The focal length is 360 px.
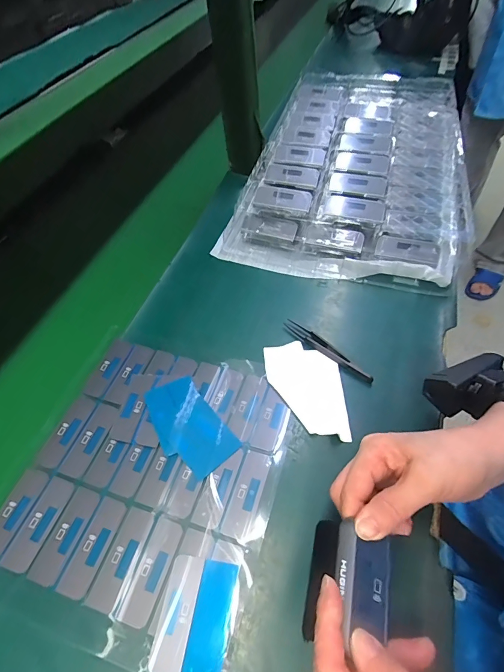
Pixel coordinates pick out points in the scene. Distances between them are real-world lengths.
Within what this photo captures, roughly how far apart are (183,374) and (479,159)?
4.344ft

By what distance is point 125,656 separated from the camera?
0.25m

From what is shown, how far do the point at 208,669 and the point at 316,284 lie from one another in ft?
1.23

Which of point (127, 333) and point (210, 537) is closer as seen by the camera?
point (210, 537)

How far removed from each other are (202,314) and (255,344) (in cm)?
7.9

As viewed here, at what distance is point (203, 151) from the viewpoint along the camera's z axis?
0.55 meters

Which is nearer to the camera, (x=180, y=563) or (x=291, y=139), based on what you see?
(x=180, y=563)

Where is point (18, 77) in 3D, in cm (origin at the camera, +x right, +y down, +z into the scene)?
(-74.1, -82.1, 115.4)

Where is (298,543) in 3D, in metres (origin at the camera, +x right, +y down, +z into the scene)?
(0.037, 0.164, 0.288)

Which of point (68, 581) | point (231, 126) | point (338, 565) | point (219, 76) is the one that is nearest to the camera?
point (338, 565)

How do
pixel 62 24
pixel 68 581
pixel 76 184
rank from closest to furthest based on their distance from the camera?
pixel 68 581, pixel 76 184, pixel 62 24

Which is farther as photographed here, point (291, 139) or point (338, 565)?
point (291, 139)

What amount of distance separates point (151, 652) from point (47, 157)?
0.78m

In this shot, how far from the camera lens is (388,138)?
579 millimetres

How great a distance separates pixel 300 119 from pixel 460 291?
3.320ft

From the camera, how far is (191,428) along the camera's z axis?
34.4 centimetres

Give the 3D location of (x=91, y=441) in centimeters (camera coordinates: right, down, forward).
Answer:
(-15.2, 10.0, 34.5)

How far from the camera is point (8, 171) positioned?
2.167 ft

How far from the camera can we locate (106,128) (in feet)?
2.53

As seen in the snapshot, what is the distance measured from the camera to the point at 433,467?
227 millimetres

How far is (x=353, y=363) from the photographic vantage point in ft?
1.23

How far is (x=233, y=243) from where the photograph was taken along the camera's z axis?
497mm

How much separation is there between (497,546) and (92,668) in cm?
36.2
